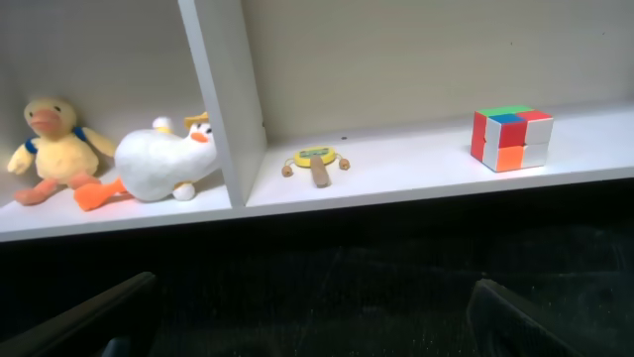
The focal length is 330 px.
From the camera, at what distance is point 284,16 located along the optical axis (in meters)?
0.417

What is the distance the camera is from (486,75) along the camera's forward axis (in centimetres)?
45.9

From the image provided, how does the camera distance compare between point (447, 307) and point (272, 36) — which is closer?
point (447, 307)

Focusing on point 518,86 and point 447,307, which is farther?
point 518,86

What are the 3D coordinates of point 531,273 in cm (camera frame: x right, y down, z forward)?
(22.3, 9.4, 33.2)

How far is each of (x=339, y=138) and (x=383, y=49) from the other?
0.134 meters

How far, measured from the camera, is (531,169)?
0.340 meters

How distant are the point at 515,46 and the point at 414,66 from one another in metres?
0.140

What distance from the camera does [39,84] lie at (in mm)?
423

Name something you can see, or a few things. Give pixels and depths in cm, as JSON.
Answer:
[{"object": "colour cube", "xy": [512, 138], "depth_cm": 32.4}, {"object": "small green rattle drum", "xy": [316, 163], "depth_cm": 38.1}, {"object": "yellow plush duck", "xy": [48, 147], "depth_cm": 38.7}, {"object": "white plush duck", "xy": [158, 163], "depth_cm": 32.3}]

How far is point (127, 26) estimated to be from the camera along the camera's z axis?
0.398 m

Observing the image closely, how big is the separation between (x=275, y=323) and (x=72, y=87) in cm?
40.2

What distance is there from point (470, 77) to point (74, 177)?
21.21 inches

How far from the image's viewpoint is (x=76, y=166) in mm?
396

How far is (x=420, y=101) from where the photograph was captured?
473 mm

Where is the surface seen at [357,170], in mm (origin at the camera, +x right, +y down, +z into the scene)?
(48, -13, 375)

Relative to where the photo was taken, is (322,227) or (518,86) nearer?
(322,227)

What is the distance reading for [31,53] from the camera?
40.8 centimetres
